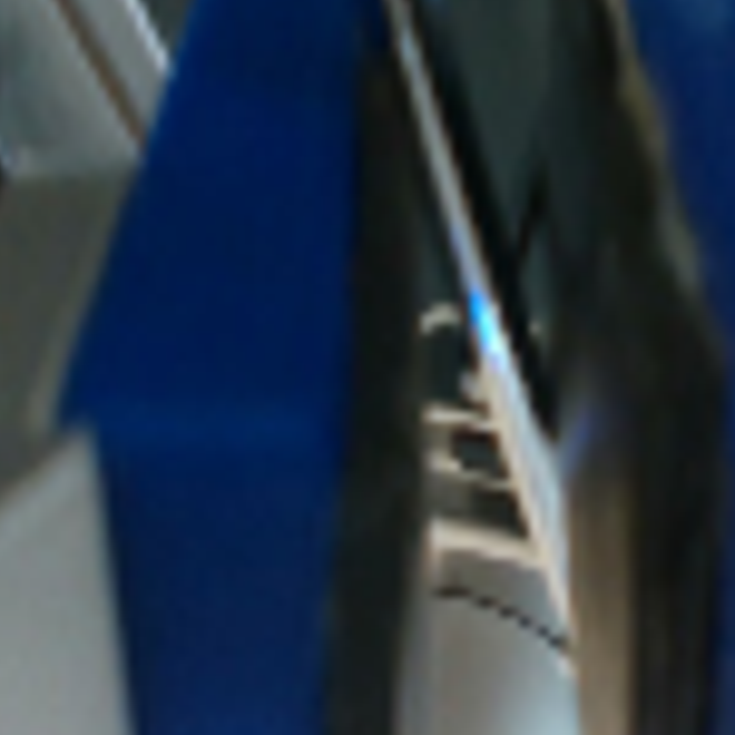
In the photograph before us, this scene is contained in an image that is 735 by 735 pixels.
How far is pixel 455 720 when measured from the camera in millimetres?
168

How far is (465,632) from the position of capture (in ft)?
0.564

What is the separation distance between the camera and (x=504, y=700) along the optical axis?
0.549 feet

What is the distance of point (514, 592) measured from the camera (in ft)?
0.553

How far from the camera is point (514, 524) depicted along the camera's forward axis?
0.158 meters

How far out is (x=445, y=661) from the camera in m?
0.171

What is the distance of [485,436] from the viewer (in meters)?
0.159

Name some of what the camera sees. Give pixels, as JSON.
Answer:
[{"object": "handle", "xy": [465, 279]}]
